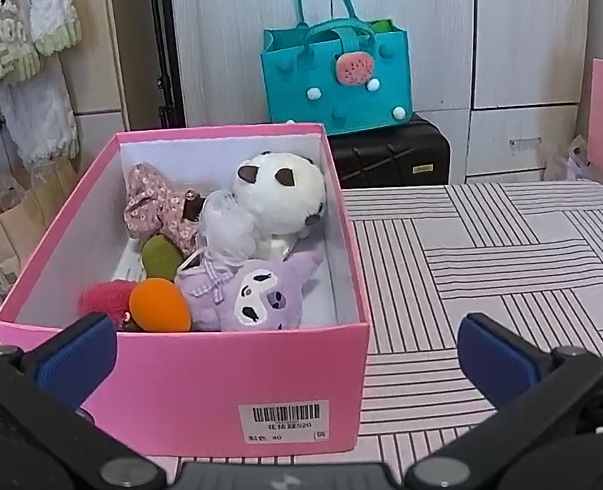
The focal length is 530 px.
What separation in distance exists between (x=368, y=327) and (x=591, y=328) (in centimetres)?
25.5

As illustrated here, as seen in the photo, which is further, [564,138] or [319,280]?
[564,138]

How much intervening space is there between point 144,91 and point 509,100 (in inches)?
38.44

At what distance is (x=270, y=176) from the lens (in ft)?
1.489

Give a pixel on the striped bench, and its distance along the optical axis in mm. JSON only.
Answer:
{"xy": [529, 268], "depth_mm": 477}

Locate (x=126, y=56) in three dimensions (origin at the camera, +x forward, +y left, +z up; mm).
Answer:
(1244, 446, 475)

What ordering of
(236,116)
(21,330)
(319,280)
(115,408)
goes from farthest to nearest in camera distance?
(236,116), (319,280), (115,408), (21,330)

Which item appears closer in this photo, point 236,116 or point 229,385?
point 229,385

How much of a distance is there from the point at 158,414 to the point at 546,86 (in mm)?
1323

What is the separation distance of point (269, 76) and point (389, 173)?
12.38 inches

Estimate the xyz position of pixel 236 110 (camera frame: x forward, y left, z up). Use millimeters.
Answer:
(1204, 150, 311)

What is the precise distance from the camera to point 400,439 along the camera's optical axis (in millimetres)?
327

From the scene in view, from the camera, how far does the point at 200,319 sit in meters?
0.390

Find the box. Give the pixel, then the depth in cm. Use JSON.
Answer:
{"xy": [208, 382], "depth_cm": 27.2}

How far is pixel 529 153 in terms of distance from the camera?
53.91 inches

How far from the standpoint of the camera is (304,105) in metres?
1.032

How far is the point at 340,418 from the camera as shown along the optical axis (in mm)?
296

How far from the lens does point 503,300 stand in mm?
439

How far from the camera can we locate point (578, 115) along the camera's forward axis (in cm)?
131.7
